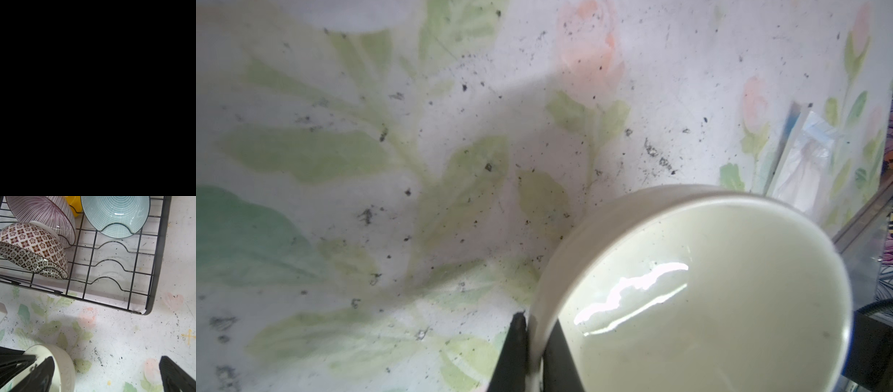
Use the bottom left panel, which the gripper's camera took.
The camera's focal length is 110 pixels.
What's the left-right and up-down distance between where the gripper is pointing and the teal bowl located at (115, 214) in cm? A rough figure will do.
right by 2 centimetres, then up by 13 centimetres
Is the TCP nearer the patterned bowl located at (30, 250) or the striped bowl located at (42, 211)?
the patterned bowl
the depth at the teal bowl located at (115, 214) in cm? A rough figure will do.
22 centimetres
